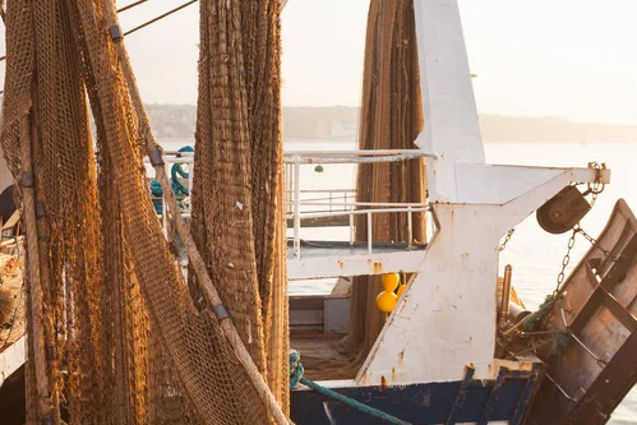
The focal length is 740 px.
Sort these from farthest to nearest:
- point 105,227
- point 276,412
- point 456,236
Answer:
point 456,236 → point 105,227 → point 276,412

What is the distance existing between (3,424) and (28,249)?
12.1ft

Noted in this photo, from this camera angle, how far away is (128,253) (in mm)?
3667

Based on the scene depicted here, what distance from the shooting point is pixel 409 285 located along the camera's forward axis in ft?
21.4

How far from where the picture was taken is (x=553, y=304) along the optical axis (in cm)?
769

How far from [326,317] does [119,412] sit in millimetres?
5567

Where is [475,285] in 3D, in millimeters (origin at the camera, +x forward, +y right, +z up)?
(6579, 1391, -644)

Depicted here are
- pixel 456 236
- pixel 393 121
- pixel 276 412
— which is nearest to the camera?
pixel 276 412

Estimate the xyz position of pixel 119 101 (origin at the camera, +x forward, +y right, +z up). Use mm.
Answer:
(3449, -926, 517)

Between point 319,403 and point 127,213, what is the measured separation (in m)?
3.67

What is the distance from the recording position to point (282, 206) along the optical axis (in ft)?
11.5

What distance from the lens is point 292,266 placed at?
6.37m

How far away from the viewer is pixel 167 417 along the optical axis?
3349 mm

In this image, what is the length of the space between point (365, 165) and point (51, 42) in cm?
579

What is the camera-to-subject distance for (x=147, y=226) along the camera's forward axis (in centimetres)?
338

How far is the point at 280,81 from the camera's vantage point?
3311mm

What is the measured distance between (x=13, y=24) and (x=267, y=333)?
189 cm

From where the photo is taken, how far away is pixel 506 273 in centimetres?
772

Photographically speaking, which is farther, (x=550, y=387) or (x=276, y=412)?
(x=550, y=387)

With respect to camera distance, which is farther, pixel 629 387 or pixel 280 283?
pixel 629 387

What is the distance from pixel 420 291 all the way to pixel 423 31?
2.47 meters

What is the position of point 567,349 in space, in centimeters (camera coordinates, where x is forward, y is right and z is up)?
(733, 246, -135)

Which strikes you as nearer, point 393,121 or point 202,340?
point 202,340
